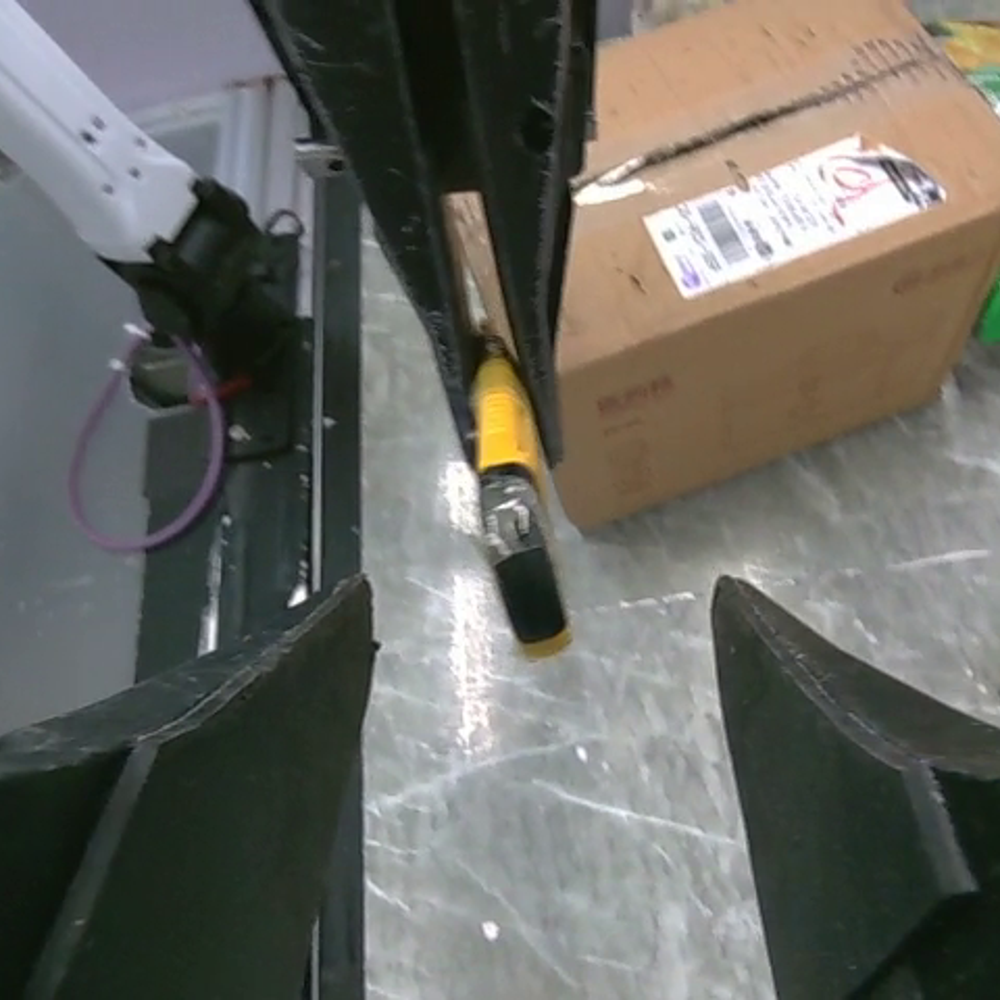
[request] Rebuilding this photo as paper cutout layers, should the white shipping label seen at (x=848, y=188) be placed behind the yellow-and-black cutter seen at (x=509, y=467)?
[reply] yes
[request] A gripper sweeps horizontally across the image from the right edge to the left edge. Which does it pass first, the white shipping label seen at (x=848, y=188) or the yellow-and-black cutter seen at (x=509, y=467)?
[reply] the white shipping label
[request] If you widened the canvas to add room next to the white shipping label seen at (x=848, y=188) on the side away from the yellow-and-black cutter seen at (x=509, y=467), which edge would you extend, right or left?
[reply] right
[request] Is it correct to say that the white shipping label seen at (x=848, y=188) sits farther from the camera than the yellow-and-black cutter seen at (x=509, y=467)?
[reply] yes
